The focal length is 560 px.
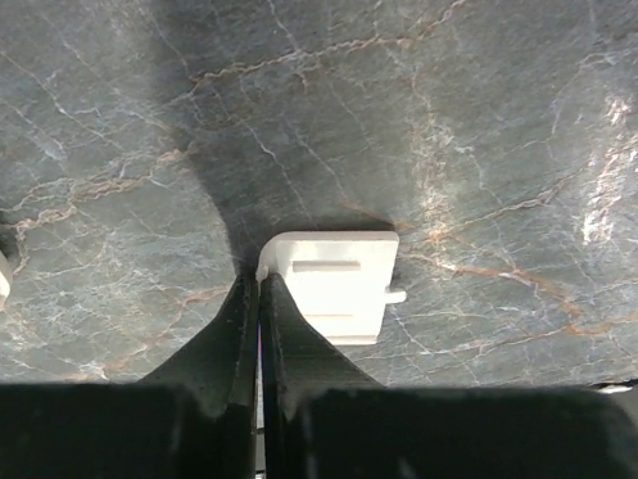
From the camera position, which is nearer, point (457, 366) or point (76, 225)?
point (76, 225)

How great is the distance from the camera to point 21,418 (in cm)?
3.2

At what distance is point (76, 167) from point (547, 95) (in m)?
0.099

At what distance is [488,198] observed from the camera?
5.32 inches

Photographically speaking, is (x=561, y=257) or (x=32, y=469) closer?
(x=32, y=469)

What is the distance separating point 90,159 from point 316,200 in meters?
0.051

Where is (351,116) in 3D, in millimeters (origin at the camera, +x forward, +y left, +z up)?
(113, -6, 25)

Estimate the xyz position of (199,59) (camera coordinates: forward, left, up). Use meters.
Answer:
(0.100, 0.022, 0.033)

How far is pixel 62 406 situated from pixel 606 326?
185mm

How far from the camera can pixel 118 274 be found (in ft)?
0.473

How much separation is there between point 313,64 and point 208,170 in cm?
3.4

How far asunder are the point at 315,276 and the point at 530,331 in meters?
0.078

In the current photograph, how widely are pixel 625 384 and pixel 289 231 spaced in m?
0.154

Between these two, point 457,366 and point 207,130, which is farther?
point 457,366

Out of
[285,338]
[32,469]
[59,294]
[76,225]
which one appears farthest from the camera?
[59,294]

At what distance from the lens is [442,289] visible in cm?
16.1

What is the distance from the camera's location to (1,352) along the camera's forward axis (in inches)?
6.66

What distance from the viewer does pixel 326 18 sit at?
97 mm

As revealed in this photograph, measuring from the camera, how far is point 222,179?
12.3 cm

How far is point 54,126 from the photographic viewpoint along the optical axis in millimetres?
107

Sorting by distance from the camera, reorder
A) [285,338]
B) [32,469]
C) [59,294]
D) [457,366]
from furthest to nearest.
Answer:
[457,366] → [59,294] → [285,338] → [32,469]

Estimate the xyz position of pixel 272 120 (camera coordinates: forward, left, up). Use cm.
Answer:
(11.2, 1.0, 2.4)

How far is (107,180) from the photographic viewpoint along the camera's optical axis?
12.0 centimetres
